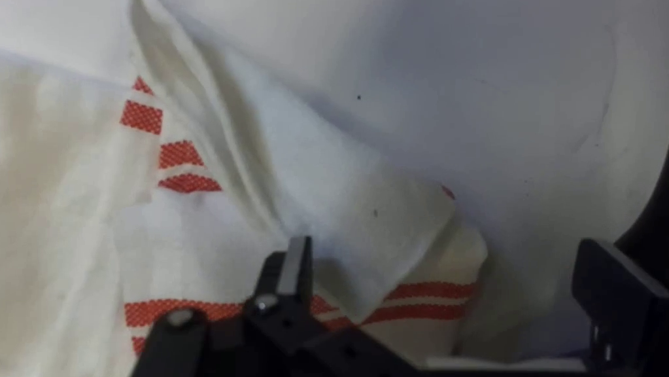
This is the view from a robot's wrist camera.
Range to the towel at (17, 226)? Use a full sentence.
From where the picture was taken, the towel at (17, 226) is about 7.6 inches away.
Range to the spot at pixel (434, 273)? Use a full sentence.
From where the picture was taken, the spot at pixel (434, 273) is about 8.0 inches away.
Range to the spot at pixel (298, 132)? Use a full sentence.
From where the picture was taken, the spot at pixel (298, 132) is about 7.1 inches away.
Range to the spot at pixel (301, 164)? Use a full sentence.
From where the picture was taken, the spot at pixel (301, 164) is about 7.0 inches away.
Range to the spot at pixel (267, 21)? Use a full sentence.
From where the picture was taken, the spot at pixel (267, 21) is about 7.8 inches away.
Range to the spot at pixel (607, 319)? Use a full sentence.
From where the picture was taken, the spot at pixel (607, 319) is about 5.4 inches away.
